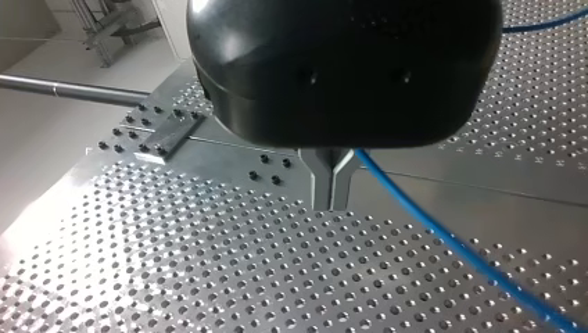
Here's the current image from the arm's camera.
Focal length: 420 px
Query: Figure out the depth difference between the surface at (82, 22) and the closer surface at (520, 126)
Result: Approximately 166.2 centimeters.
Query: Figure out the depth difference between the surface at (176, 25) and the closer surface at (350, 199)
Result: Approximately 154.4 centimeters.
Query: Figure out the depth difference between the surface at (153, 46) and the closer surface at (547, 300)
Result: Approximately 198.1 centimeters.
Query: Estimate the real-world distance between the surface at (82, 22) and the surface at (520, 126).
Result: Approximately 226.9 centimeters.
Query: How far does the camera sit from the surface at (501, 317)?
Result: Approximately 34.2 centimeters.
